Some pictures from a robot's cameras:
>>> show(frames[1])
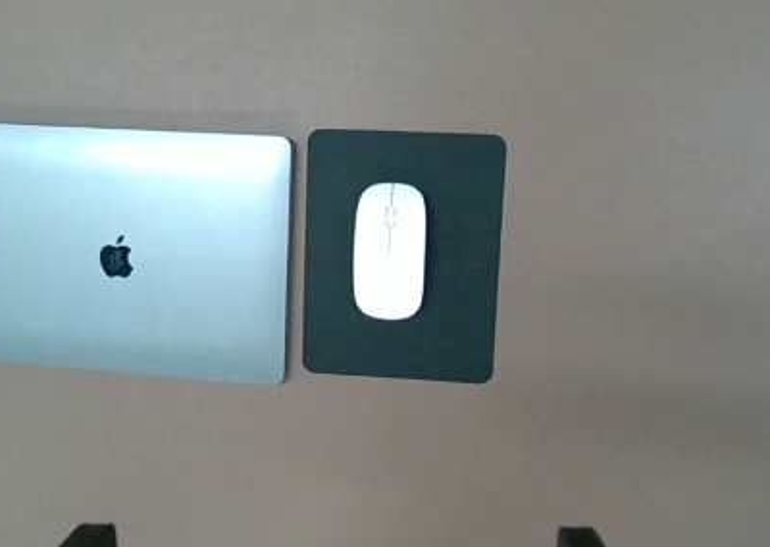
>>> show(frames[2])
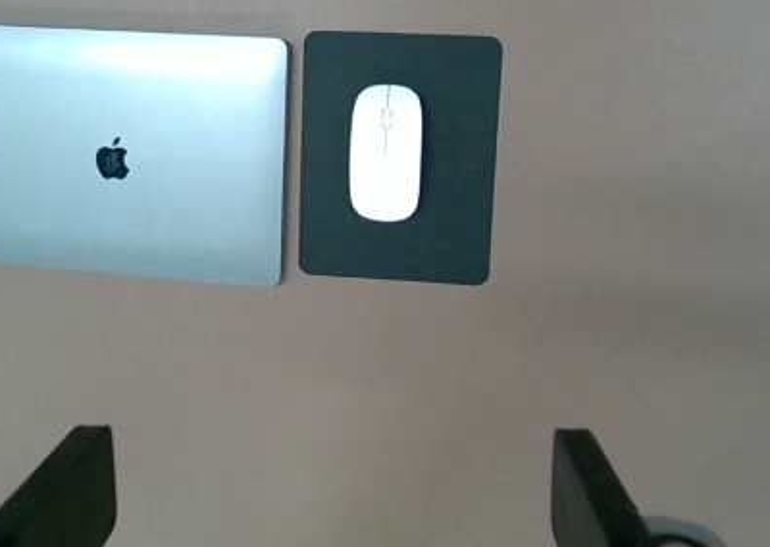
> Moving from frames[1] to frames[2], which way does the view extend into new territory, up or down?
down
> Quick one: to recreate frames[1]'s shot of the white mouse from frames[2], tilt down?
no
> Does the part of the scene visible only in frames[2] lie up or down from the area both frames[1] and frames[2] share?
down
